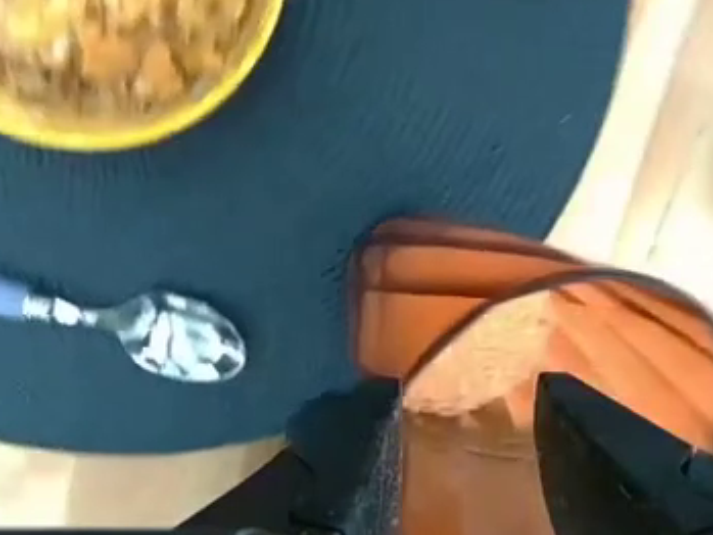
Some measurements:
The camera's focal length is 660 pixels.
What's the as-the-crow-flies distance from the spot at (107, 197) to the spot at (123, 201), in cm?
0.6 cm.
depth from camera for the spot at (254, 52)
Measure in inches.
7.8 in.
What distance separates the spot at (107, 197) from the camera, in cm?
25.8 cm.
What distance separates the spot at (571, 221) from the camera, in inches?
11.3 in.
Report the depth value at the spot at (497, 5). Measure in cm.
25.8 cm.
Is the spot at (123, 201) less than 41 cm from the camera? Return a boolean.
True
